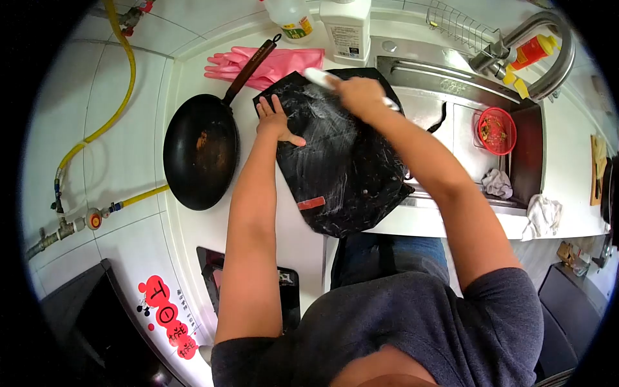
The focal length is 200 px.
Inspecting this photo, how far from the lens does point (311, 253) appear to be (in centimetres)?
52.7

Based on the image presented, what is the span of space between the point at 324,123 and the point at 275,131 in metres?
0.13

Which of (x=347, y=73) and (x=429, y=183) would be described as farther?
(x=347, y=73)

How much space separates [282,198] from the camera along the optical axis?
50.6 centimetres

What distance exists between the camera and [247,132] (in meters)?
0.48

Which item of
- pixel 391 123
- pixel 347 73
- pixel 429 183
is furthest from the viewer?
pixel 347 73

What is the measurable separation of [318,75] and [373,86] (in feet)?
0.50

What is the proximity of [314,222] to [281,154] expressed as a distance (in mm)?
189

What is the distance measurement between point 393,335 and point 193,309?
922 millimetres

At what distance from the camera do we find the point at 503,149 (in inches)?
19.69

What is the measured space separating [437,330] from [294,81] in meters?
0.56

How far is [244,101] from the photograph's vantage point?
18.91 inches

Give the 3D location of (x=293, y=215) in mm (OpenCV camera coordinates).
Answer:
(-78, 37, 507)

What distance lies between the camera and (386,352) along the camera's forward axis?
15.1 centimetres

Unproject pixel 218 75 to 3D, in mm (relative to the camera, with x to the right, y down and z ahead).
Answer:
(-314, -374, 441)

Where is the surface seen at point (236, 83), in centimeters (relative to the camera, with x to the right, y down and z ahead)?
(-21.3, -28.6, 38.6)

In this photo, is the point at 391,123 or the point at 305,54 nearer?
the point at 391,123

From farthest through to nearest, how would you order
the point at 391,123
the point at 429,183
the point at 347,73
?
the point at 347,73, the point at 391,123, the point at 429,183

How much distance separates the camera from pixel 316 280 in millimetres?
549

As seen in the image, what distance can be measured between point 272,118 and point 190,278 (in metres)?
0.75

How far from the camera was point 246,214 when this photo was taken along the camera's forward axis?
271 mm

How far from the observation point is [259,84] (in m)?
0.44

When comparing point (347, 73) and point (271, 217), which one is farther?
point (347, 73)
